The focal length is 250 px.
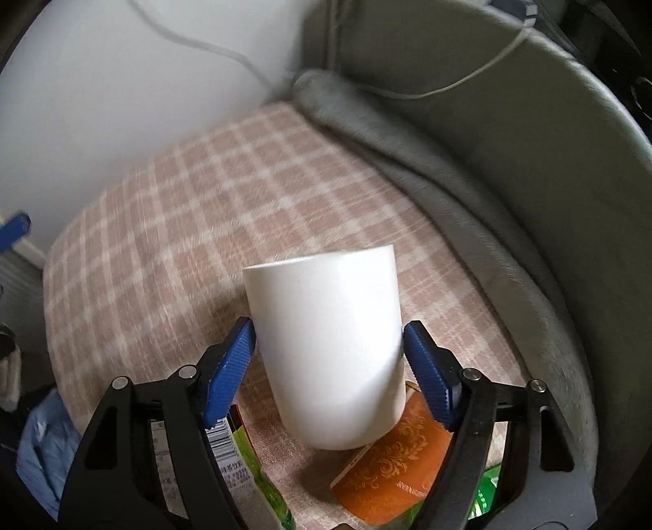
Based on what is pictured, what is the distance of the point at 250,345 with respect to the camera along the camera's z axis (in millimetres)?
107

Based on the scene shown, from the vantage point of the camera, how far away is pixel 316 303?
3.53 inches

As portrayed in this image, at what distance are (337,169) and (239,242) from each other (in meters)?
0.120

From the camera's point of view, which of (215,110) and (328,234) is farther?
(215,110)

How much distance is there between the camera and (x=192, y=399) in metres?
0.061

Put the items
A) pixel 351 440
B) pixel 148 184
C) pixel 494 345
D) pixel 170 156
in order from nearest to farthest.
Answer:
pixel 351 440 < pixel 494 345 < pixel 148 184 < pixel 170 156

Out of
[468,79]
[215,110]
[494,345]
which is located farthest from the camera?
[215,110]

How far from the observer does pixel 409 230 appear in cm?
21.6

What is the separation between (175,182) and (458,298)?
0.994 ft

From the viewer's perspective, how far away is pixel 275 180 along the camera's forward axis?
23.2cm

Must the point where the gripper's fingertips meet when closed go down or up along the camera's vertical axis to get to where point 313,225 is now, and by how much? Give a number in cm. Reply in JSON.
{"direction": "up", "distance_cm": 6.4}

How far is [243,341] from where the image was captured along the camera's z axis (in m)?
0.099

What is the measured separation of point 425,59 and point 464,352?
267 mm

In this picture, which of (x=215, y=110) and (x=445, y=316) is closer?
(x=445, y=316)

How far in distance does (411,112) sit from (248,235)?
0.689ft

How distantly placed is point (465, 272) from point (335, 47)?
1.052 ft

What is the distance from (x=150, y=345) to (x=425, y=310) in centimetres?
22.5

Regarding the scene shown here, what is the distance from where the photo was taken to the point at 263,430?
0.462 ft

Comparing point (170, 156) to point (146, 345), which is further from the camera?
point (170, 156)

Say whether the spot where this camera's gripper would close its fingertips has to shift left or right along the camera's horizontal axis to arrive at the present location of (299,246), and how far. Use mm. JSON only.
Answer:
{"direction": "left", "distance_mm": 24}

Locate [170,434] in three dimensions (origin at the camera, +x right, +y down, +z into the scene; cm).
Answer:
(-4.1, 4.6, 4.4)

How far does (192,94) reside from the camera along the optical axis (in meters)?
0.255

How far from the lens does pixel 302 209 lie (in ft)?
0.716

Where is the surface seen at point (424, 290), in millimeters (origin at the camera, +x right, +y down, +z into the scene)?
(80, 27, 195)

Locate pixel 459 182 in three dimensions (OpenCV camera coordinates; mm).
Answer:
(118, -67, 195)

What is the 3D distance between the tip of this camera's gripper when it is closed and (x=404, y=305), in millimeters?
84

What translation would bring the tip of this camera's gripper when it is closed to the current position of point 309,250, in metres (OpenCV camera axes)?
(-0.016, -0.042, 0.073)
